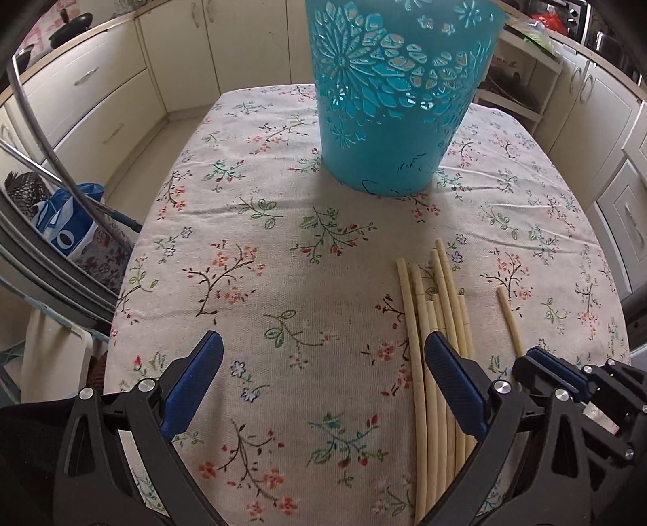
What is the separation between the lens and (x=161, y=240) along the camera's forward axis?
0.159 metres

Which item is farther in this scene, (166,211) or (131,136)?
(131,136)

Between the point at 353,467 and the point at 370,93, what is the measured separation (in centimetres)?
19.7

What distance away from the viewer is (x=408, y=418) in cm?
10.7

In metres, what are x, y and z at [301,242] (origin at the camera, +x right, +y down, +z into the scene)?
(-0.013, -0.013, 0.161)

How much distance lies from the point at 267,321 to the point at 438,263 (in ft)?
0.374

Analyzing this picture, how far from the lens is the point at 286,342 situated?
0.128 meters

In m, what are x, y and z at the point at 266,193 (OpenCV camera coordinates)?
(-0.042, -0.054, 0.182)

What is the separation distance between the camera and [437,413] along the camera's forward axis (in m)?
0.107

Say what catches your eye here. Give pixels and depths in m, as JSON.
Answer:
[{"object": "floral tablecloth", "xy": [283, 251], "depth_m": 0.157}]

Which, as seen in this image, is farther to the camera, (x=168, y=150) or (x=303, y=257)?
(x=168, y=150)

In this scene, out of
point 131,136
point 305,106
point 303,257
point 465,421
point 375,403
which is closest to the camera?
point 465,421

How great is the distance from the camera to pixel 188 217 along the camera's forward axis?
0.559ft

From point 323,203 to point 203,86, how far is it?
1.283 m

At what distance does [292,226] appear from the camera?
0.167 meters

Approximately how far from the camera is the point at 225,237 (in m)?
0.162

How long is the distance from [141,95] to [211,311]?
4.530 ft

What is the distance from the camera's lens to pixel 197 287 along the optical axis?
142mm
